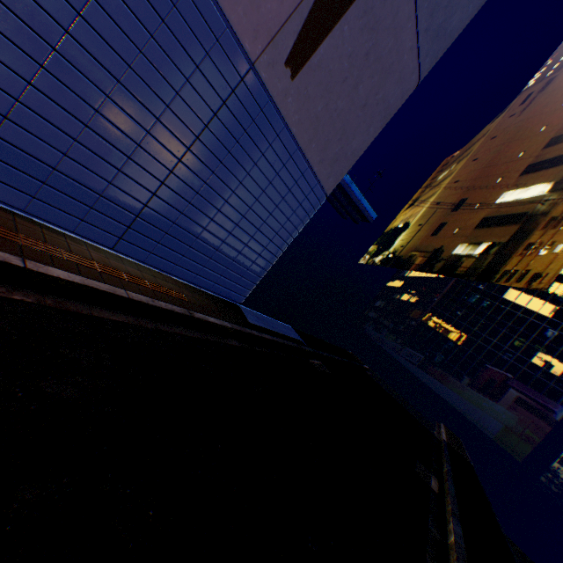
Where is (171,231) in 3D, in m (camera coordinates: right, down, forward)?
(-2.44, -1.10, 6.22)

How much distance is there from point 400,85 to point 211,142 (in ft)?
20.8

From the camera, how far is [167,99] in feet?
15.7

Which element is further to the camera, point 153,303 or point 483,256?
point 483,256

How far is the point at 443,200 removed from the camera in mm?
38250

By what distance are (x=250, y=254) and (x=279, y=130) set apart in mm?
3330

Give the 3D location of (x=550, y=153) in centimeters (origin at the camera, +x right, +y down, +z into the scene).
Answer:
(2431, -1158, 2547)

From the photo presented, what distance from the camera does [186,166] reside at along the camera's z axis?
5.63 m

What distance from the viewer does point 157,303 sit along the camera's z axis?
5066 mm

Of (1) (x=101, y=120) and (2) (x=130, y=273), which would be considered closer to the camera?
(1) (x=101, y=120)

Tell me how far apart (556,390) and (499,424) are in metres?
16.8

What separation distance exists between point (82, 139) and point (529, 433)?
105803 millimetres

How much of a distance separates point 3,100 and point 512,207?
106ft

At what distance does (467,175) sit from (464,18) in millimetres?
35005

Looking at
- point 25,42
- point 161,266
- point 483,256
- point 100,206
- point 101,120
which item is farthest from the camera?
point 483,256

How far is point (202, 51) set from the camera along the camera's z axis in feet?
15.5

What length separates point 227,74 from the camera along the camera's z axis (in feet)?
16.9

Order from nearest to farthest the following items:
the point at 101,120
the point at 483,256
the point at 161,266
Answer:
1. the point at 101,120
2. the point at 161,266
3. the point at 483,256

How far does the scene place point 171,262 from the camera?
667 cm

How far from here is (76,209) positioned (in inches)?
191

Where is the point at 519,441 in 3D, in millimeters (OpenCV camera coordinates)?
(62712, 42078, 74188)

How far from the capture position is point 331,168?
842cm

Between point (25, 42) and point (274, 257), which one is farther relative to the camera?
point (274, 257)
